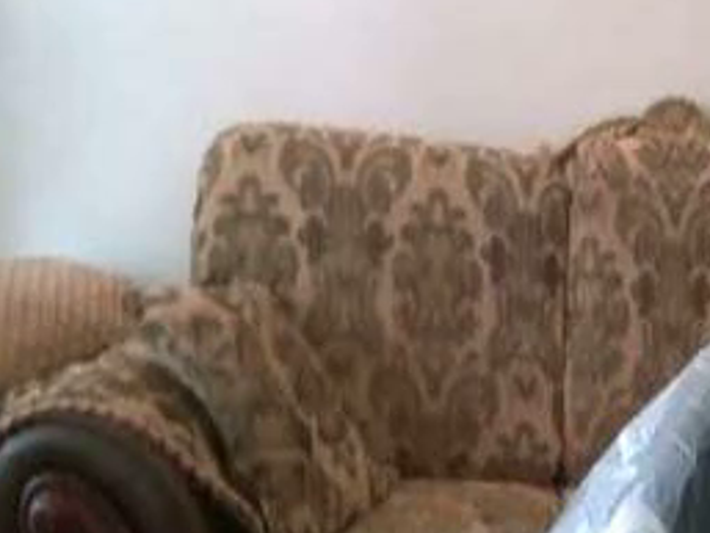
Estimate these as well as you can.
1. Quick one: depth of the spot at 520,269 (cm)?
185.1 centimetres.
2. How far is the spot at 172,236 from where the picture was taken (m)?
2.248 metres.
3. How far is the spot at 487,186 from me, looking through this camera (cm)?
187.8 centimetres.
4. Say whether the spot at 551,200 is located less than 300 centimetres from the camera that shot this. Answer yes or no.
Yes.
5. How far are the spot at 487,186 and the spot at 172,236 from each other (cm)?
77.5 centimetres.
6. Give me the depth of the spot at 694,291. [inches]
70.9 inches.
